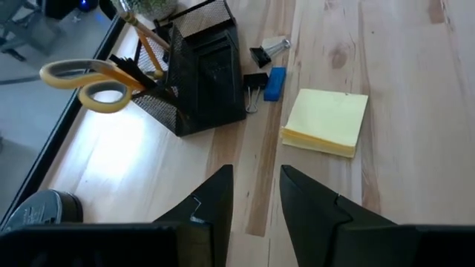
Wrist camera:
> I need the offset from my fingertips to the small blue block near (276,81) along my own left/right, up/down and forward/back axes. I need it in centimeters. No need to be exact. Answer in JSON. Positive means right and down and forward.
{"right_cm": 4, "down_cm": -1, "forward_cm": 22}
> I need the offset from my fingertips to the yellow-handled scissors near (111,80) along my own left/right, up/down and forward/back axes. I need it in centimeters. No need to be exact. Answer in JSON. Use signs: + is right and down and forward.
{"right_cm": -13, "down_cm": -3, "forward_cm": 14}
> I need the offset from my fingertips to the organizer near (200,64) along my own left/right, up/down and forward/back axes. I need it in centimeters. No need to be exact. Answer in JSON. Use signs: + is right and down and forward.
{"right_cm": -7, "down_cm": -3, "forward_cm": 27}
